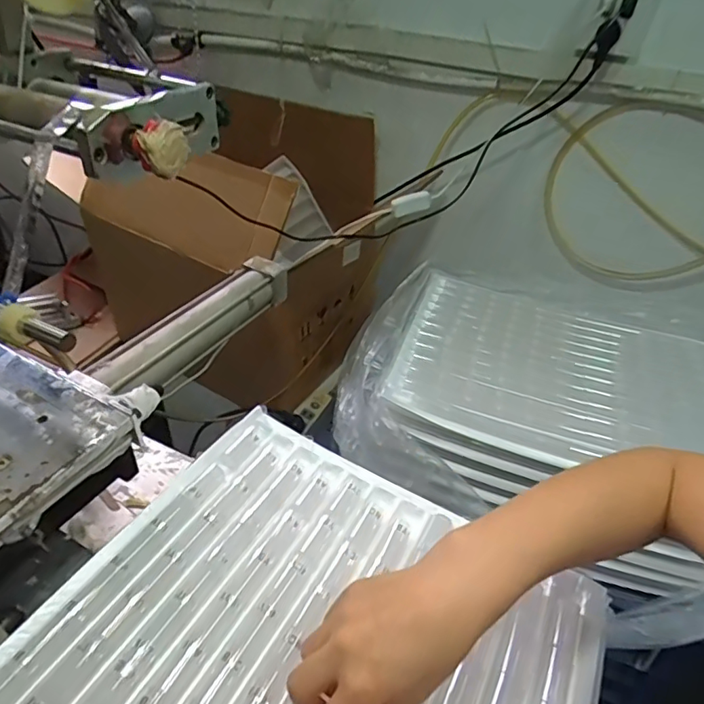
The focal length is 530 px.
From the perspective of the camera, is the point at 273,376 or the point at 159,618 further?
the point at 273,376

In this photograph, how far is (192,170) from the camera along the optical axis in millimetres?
826

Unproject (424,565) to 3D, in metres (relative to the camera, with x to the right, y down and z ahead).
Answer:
(0.042, 0.124, 0.306)

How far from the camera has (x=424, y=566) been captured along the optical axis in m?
0.305

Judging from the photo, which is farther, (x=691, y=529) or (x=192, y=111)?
(x=192, y=111)

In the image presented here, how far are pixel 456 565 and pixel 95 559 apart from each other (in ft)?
0.863

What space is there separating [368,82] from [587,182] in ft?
1.444

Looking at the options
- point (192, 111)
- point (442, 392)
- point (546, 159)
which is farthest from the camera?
point (546, 159)

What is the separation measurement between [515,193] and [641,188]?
234 mm

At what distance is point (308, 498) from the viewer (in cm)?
44.2

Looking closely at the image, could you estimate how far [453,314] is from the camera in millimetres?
789

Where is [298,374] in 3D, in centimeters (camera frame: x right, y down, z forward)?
(-10.2, 4.2, 100.7)

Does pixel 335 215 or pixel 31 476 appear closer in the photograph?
pixel 31 476

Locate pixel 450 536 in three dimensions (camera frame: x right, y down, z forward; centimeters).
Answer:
(5.9, 10.9, 31.3)

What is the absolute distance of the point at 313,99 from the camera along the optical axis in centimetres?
104.8

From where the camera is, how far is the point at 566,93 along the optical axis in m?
0.837

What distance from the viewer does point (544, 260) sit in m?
1.239

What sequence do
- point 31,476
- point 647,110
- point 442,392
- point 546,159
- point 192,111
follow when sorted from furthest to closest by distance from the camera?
1. point 546,159
2. point 647,110
3. point 442,392
4. point 192,111
5. point 31,476

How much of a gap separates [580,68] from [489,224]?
1.257ft

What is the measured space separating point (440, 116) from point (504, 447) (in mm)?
679

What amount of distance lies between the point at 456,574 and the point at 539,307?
61.8 cm

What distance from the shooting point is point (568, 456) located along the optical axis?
0.607 meters

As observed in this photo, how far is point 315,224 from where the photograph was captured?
1117 millimetres
